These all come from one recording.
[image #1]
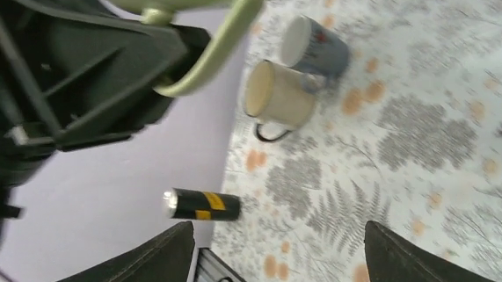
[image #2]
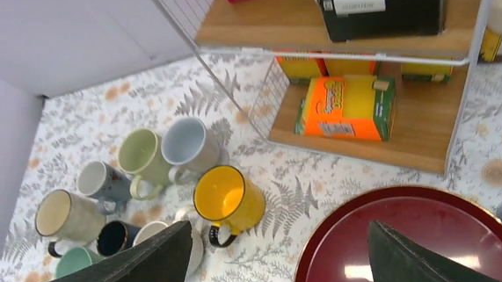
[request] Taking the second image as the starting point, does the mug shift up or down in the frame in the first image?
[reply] Up.
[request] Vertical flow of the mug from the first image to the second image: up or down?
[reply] Down.
